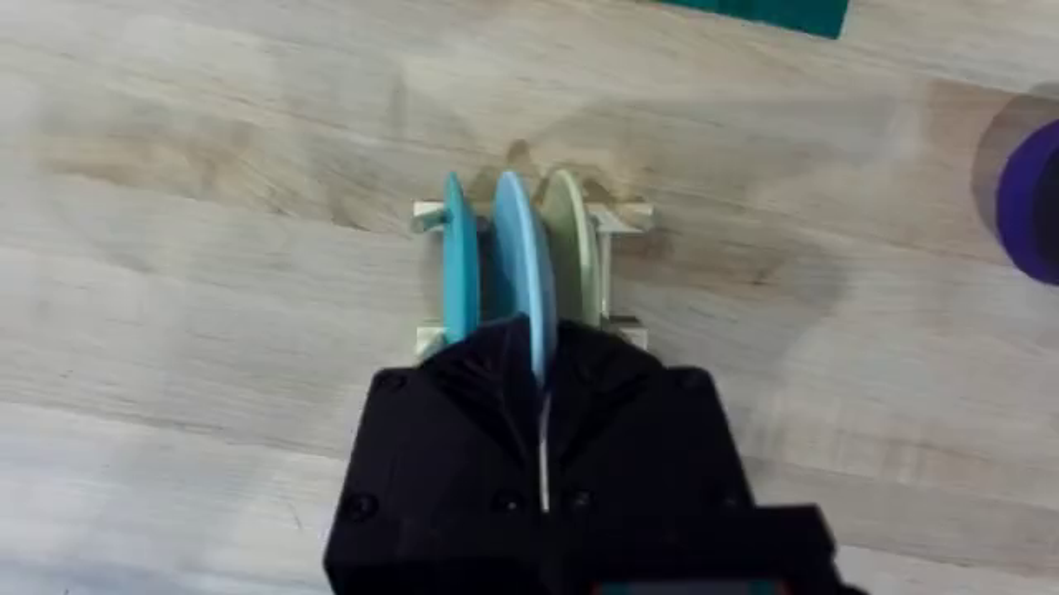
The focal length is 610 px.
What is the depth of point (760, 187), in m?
0.33
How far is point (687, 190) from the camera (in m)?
0.33
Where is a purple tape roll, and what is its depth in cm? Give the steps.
Pixel: (1028, 180)
Edge pixels: (1027, 139), (1027, 273)
Span in pixels = 273 − 139 = 134 px
Actual span ≈ 7.3 cm
Distance = focal length × actual span / span in pixels = 610 × 7.3 / 134 = 33.2 cm
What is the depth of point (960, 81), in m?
0.32
